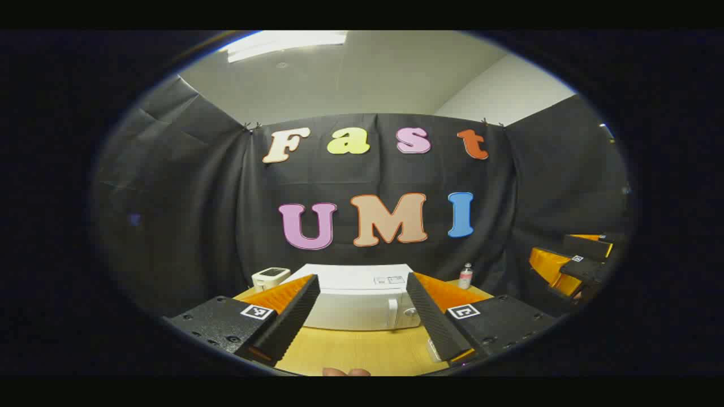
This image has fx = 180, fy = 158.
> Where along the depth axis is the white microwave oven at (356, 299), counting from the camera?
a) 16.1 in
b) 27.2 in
a
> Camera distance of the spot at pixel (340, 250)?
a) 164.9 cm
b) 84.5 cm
b
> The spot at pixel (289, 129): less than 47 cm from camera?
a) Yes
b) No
b
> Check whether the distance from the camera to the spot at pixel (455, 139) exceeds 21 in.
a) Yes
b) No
a
